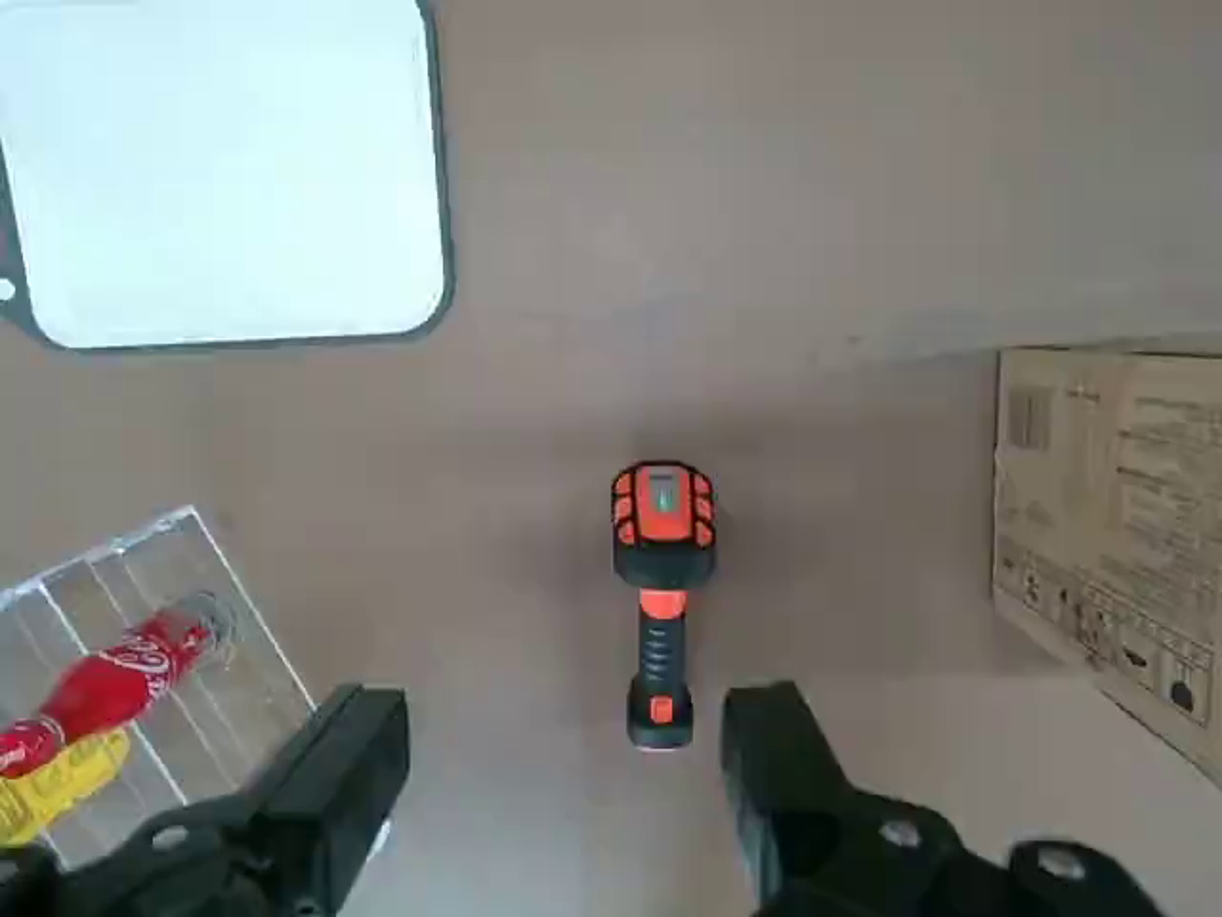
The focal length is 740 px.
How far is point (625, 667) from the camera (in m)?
0.58
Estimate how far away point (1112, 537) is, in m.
0.41
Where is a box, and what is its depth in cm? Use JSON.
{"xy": [1110, 438], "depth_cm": 40.9}
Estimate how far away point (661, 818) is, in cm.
61.0
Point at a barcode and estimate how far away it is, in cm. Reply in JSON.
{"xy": [1028, 415], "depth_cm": 49.6}
